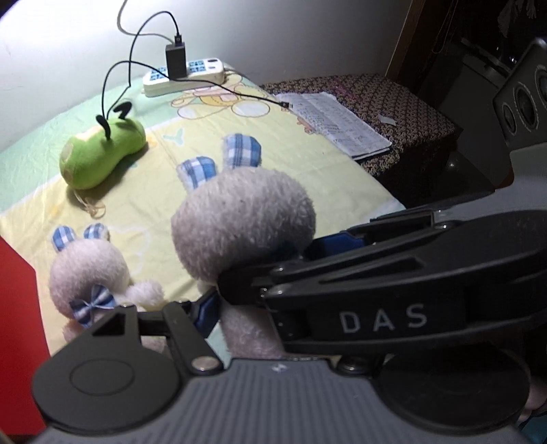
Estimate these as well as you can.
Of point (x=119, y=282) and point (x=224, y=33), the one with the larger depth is point (x=224, y=33).
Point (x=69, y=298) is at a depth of 13.5 cm.
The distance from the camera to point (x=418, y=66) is 100.5 cm.
